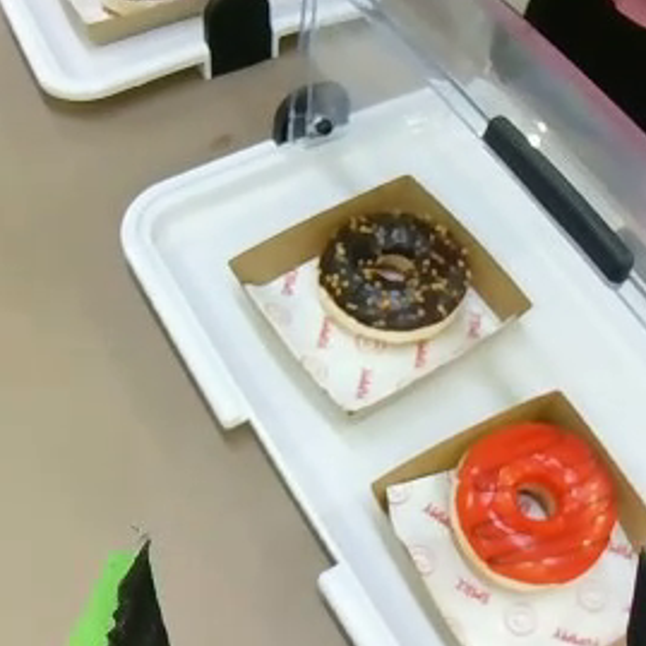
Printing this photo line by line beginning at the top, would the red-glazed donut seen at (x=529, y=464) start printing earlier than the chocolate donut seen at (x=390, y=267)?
no
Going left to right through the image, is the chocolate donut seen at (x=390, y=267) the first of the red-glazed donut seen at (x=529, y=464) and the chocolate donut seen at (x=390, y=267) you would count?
yes
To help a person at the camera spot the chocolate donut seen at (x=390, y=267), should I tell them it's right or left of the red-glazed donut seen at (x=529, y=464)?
left
